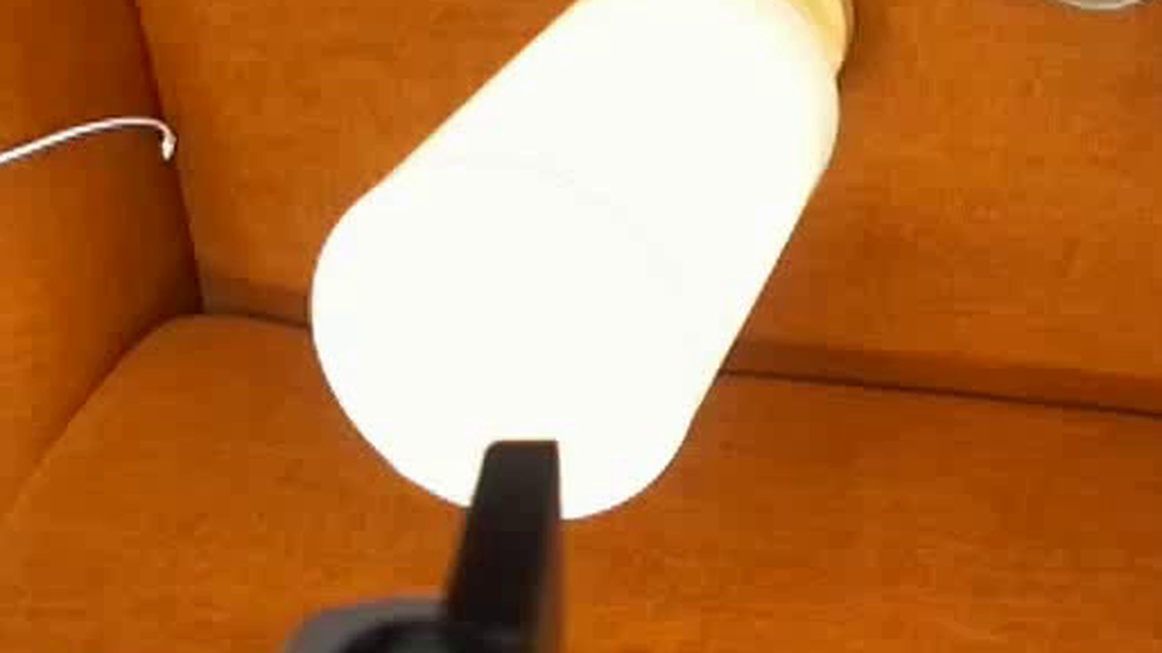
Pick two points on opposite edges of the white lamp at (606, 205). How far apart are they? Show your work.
Actual size ~ 13.8 cm
Edge pixels: (491, 80), (732, 341)
Apparent size = sqrt((732 - 491)**2 + (341 - 80)**2) = 355 px
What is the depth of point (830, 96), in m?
0.809
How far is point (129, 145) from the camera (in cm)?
107.3
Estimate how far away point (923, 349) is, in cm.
100.3
